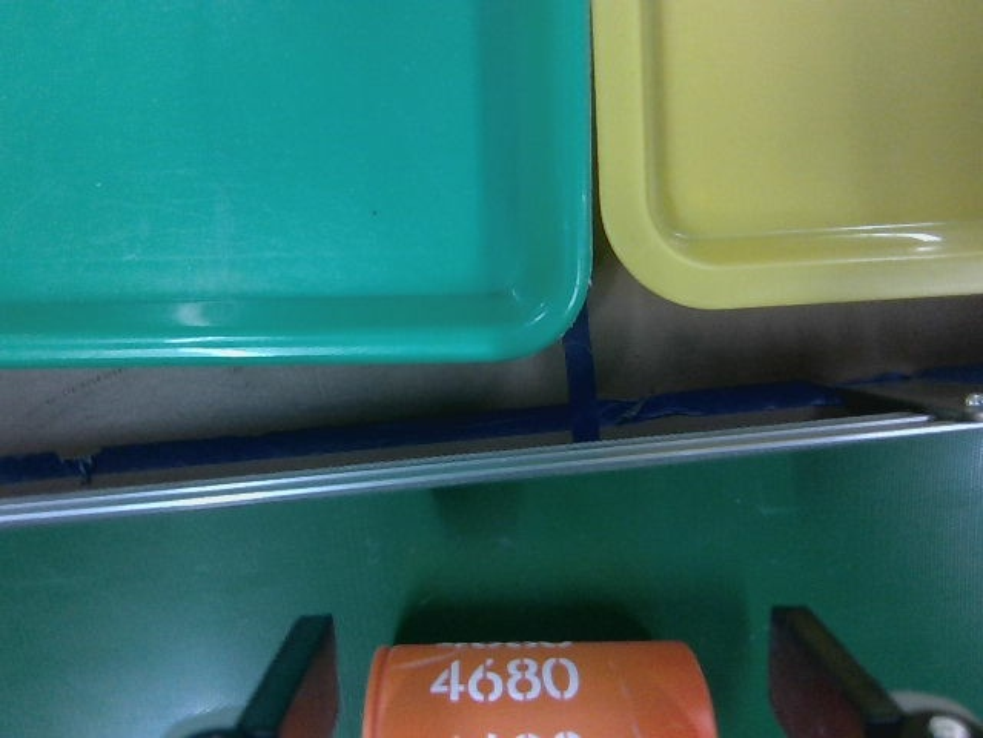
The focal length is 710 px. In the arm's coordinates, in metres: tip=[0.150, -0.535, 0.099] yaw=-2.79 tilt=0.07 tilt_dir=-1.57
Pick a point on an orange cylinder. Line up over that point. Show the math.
Orange cylinder: pixel (633, 688)
Spot straight below the gripper: (535, 576)
Error right in the picture ≈ 0.020 m
Error up in the picture ≈ -0.018 m
Picture right, in the arm's axes = (cos(yaw), sin(yaw)) = (cos(-2.79), sin(-2.79)) = (-0.939, -0.344)
Picture up, in the arm's axes = (-sin(yaw), cos(yaw)) = (0.344, -0.939)
Move = error right × picture right + error up × picture up = 0.020 × (-0.939, -0.344) + (-0.018) × (0.344, -0.939) = (-0.025, 0.010) m
Target = tip + move = (0.150, -0.535) + (-0.025, 0.010) = (0.125, -0.525) m
Length of the move = √((-0.025)² + 0.010²) = 0.027 m
Lined up before the move (within 0.02 m)? 0.027 ≥ 0.02, so no
